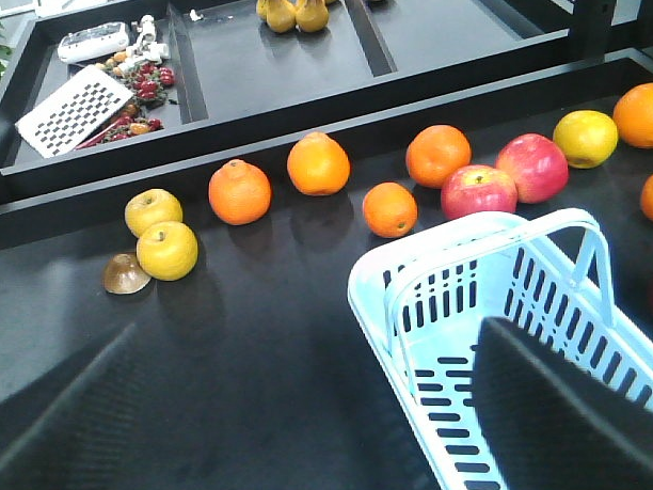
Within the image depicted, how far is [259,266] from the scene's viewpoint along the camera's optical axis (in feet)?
2.396

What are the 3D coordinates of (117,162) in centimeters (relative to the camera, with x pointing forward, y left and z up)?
(87.8, 35.1, 13.8)

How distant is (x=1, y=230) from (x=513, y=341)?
87.9 centimetres

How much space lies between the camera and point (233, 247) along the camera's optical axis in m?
0.764

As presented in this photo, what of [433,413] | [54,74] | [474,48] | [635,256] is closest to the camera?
[433,413]

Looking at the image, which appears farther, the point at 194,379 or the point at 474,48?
the point at 474,48

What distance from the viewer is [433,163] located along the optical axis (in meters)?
0.740

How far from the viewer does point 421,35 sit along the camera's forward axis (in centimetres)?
112.4

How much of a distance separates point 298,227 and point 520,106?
41.6cm

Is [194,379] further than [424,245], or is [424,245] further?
[194,379]

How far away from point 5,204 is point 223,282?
0.419 meters

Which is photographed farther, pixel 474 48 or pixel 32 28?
pixel 32 28

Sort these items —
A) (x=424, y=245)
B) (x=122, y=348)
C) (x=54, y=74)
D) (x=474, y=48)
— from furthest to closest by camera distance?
(x=54, y=74) > (x=474, y=48) > (x=424, y=245) > (x=122, y=348)

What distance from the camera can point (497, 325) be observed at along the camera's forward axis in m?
0.114

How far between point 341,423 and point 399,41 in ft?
2.772

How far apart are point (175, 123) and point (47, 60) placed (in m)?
0.516

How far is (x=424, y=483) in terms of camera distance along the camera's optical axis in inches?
20.32

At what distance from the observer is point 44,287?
757 mm

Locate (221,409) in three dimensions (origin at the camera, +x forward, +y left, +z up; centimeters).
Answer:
(59.0, 11.6, -18.1)

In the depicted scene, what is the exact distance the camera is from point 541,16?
1.061 meters

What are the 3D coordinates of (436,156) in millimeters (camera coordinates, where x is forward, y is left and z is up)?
(736, -153, 123)

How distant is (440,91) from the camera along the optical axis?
0.925m

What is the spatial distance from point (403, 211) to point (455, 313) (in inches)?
6.01
